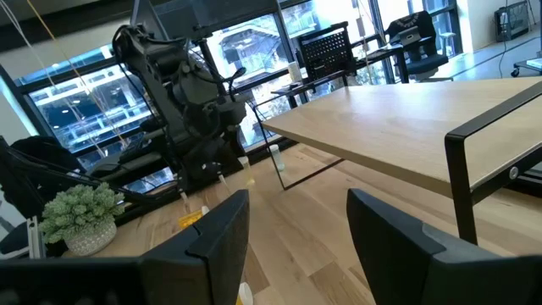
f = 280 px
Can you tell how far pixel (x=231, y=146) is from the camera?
0.61 metres.
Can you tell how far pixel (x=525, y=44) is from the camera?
3.90 metres.
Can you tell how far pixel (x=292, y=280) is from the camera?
0.33 metres.
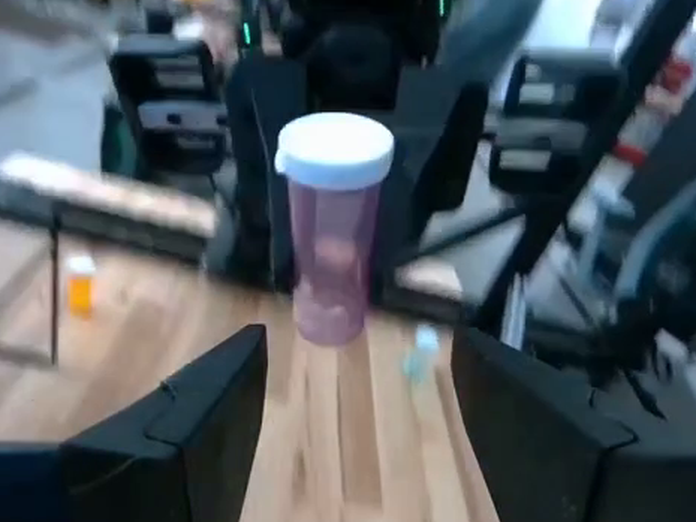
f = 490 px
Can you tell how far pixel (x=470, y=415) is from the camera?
0.10 metres.
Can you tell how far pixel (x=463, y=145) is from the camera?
0.18 metres.
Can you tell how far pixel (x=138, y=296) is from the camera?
0.58 metres.
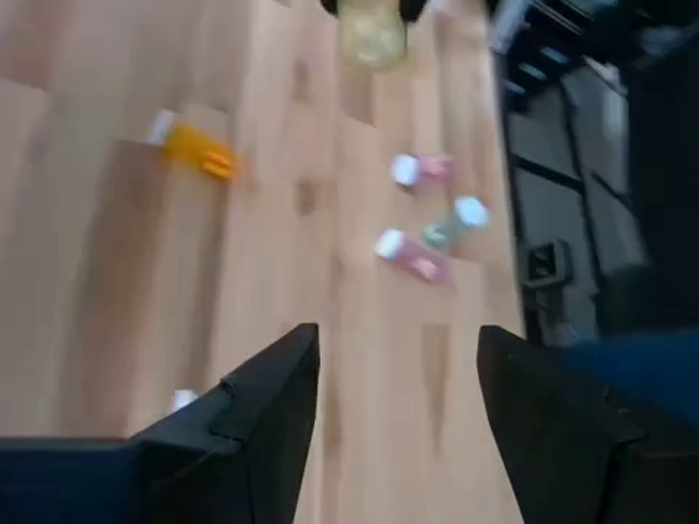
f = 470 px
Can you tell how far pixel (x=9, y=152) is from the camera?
0.30 metres.
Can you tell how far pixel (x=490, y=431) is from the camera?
0.43 metres.
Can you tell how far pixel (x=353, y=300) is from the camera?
0.39 metres.
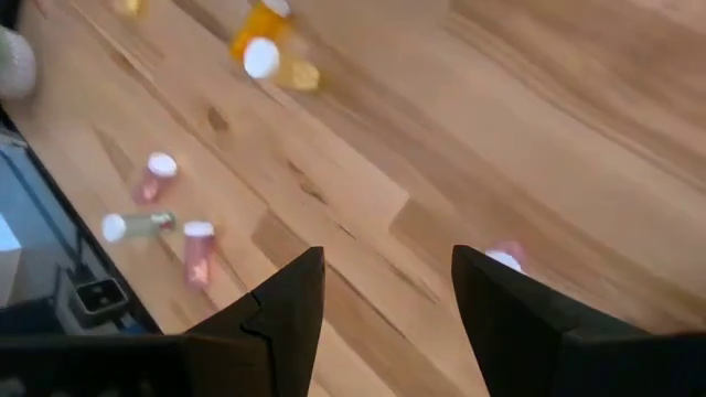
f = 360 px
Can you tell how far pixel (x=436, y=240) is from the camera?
0.26 metres.
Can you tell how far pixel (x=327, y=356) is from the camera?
0.31 metres.
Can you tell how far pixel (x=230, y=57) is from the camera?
0.33 metres.
